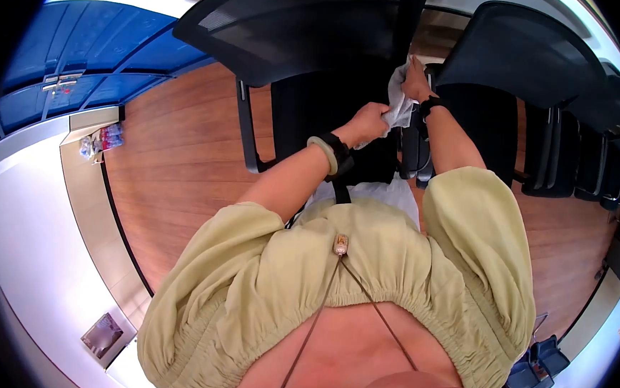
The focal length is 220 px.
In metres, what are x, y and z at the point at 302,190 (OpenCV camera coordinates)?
(-0.012, -0.006, 0.348)

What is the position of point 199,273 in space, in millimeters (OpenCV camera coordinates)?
(-99, 70, 169)

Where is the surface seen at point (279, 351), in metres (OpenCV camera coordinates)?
(-0.024, 0.119, 0.134)

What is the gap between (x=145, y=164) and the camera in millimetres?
1560

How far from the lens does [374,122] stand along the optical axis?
14.89 inches

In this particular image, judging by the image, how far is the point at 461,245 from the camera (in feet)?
0.585

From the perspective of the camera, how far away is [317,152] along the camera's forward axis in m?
0.348

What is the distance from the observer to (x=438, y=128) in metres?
0.331

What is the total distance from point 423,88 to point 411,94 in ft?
0.120

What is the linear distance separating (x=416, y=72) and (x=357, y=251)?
457 millimetres

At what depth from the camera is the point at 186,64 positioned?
122.2 centimetres

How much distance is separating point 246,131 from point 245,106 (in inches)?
3.34

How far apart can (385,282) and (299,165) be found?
0.720 ft

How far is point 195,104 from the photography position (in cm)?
132.4

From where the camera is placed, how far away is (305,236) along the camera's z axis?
22.9 centimetres

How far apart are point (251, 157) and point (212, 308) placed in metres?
0.609

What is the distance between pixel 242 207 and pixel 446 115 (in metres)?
0.378

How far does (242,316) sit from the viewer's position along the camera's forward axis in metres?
0.150
